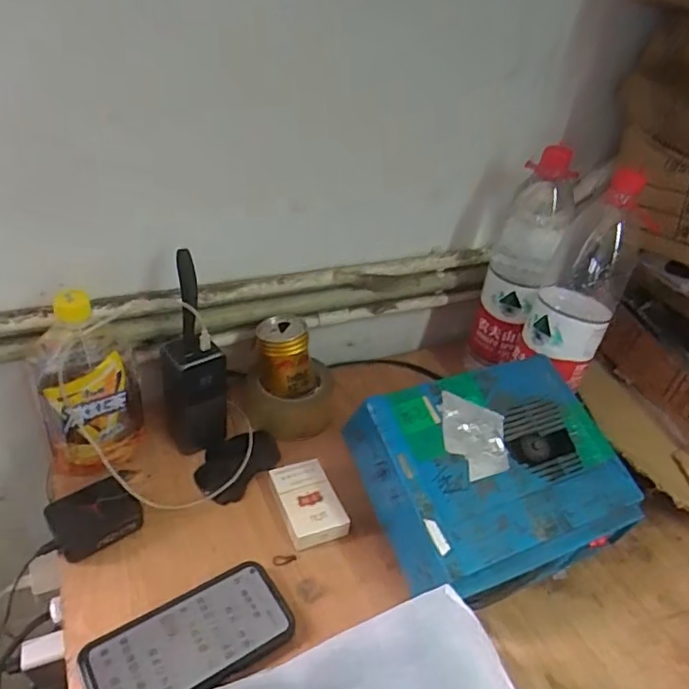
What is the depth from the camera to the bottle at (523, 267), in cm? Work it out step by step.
Edges: (567, 146), (480, 364)
Real span across the view ≈ 29.2 cm
Span in pixels = √((567 - 480)² + (364 - 146)²) = 235 px
Focal length ≈ 590 px
Depth = focal length · real span / span in pixels = 590 · 29.2 / 235 = 73.3 cm
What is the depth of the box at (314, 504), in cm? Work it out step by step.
Edges: (297, 463), (325, 543)
Real span across the view ≈ 8.8 cm
Span in pixels = √((325 - 297)² + (543 - 463)²) = 85 px
Depth = focal length · real span / span in pixels = 590 · 8.8 / 85 = 61.1 cm
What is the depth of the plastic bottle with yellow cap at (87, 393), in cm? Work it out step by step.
Edges: (61, 291), (99, 467)
Real span across the view ≈ 18.2 cm
Span in pixels = √((99 - 61)² + (467 - 291)²) = 180 px
Depth = focal length · real span / span in pixels = 590 · 18.2 / 180 = 59.7 cm
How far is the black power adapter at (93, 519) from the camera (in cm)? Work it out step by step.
Edges: (53, 539), (138, 500)
Real span across the view ≈ 9.1 cm
Span in pixels = √((138 - 53)² + (539 - 500)²) = 94 px
Depth = focal length · real span / span in pixels = 590 · 9.1 / 94 = 57.1 cm
